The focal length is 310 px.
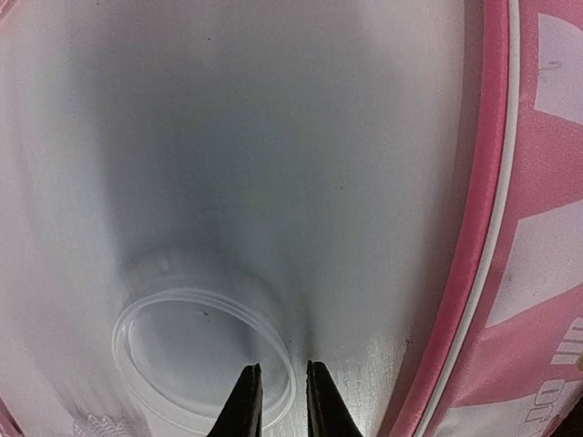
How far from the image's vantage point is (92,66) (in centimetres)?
8.0

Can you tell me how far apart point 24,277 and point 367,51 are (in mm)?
154

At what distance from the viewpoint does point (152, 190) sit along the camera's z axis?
0.087 meters

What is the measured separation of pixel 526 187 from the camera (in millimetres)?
62

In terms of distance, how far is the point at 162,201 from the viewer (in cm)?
8.8

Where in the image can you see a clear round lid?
(200, 355)

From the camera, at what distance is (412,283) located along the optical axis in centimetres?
8.8

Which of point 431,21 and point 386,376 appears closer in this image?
point 431,21

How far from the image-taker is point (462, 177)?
0.259ft

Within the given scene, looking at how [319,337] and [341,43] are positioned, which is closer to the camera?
[341,43]

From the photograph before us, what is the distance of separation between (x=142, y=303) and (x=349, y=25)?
0.108 metres

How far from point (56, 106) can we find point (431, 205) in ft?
0.410

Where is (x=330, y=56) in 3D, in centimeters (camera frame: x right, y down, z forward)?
(1.2, -4.3, 7.5)

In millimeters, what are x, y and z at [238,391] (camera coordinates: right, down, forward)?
(-13, 46, 75)

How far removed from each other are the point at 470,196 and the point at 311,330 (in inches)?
2.43

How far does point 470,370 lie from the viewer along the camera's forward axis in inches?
2.94

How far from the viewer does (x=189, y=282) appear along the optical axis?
0.306ft
